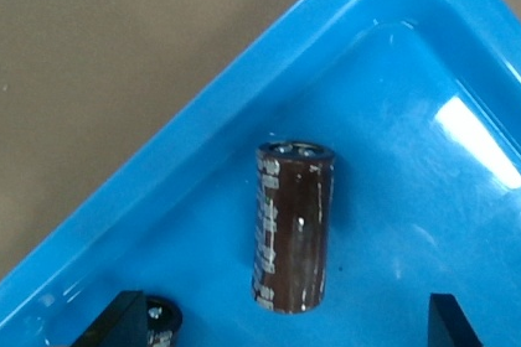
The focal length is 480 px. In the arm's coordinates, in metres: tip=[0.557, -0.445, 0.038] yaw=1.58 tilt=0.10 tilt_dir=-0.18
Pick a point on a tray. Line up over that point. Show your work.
Tray: pixel (485, 191)
Where the gripper would land: (290, 297)
Offset right in the picture ≈ 0.079 m
Offset up in the picture ≈ 0.031 m
Picture right, in the arm's axes = (cos(yaw), sin(yaw)) = (cos(1.58), sin(1.58)) = (-0.009, 1.000)
Picture up, in the arm's axes = (-sin(yaw), cos(yaw)) = (-1.000, -0.009)
Move = offset right * picture right + offset up * picture up = 0.079 * (-0.009, 1.000) + 0.031 * (-1.000, -0.009) = (-0.032, 0.079) m
Goal = tip + move = (0.557, -0.445) + (-0.032, 0.079) = (0.525, -0.366) m
Distance to move = sqrt((-0.032)^2 + 0.079^2) = 0.085 m
Lined up before the move (within 0.02 m)? 0.085 >= 0.02, so no
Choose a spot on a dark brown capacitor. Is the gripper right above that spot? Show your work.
Dark brown capacitor: pixel (295, 169)
Where the gripper would land: (290, 297)
Offset right in the picture ≈ 0.003 m
Offset up in the picture ≈ 0.050 m
Picture right, in the arm's axes = (cos(yaw), sin(yaw)) = (cos(1.58), sin(1.58)) = (-0.009, 1.000)
Picture up, in the arm's axes = (-sin(yaw), cos(yaw)) = (-1.000, -0.009)
Move = offset right * picture right + offset up * picture up = 0.003 * (-0.009, 1.000) + 0.050 * (-1.000, -0.009) = (-0.050, 0.003) m
Goal = tip + move = (0.557, -0.445) + (-0.050, 0.003) = (0.507, -0.442) m
Distance to move = sqrt((-0.050)^2 + 0.003^2) = 0.050 m
Lined up (within 0.02 m)? 0.050 >= 0.02, so no
